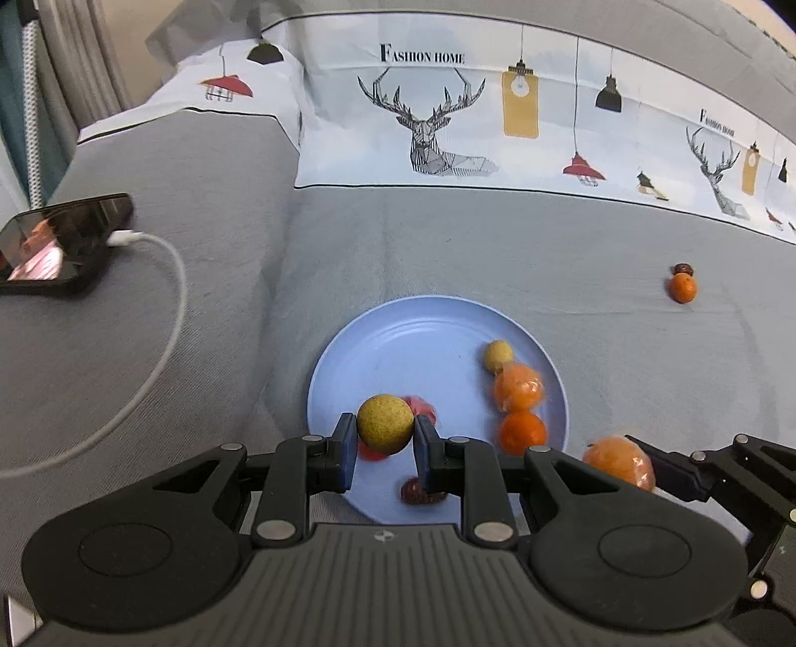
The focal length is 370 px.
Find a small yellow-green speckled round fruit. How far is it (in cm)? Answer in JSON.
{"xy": [385, 421], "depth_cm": 13.7}
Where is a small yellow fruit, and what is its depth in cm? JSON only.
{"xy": [498, 353], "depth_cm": 29.2}
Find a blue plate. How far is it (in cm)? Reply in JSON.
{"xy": [421, 347], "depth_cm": 31.4}
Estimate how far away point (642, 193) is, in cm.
47.4
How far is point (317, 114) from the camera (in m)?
0.487
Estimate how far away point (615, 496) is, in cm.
6.4
